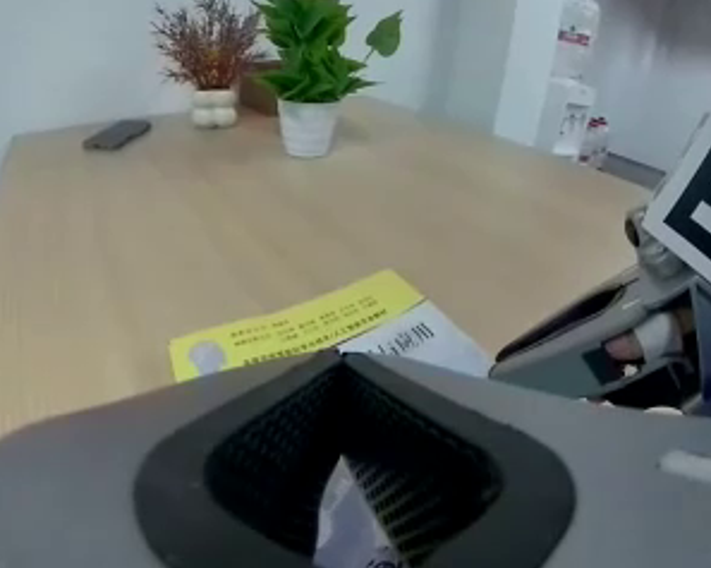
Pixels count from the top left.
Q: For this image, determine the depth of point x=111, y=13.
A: 520 millimetres
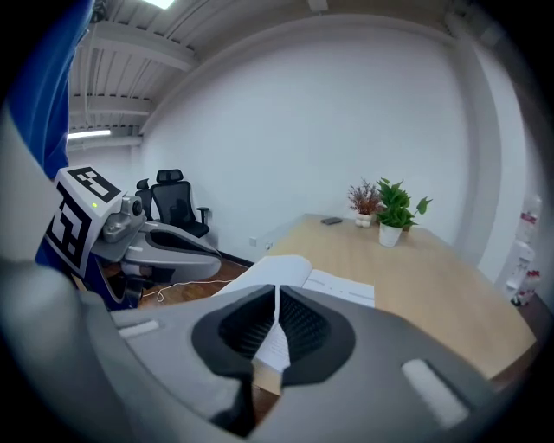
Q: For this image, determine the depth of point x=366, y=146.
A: 741 millimetres
